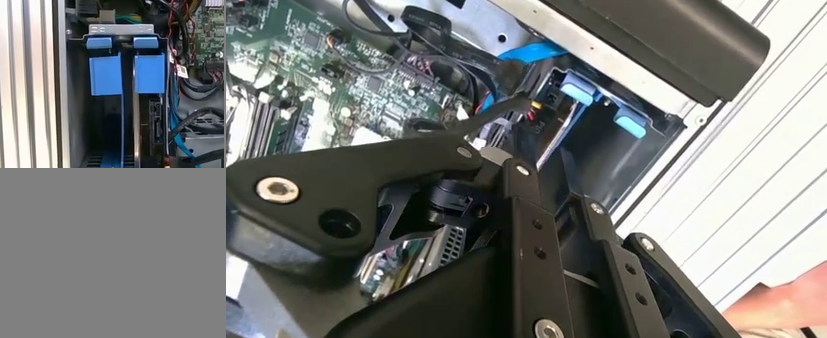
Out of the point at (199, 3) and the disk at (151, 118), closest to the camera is the disk at (151, 118).
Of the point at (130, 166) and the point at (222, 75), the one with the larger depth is the point at (222, 75).
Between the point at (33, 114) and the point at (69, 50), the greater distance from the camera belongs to the point at (33, 114).
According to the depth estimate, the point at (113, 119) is 34.0 cm from the camera.
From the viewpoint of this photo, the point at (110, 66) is 19.6 cm away.
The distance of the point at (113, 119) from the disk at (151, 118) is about 14.2 cm.
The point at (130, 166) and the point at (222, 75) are 16.5 cm apart.
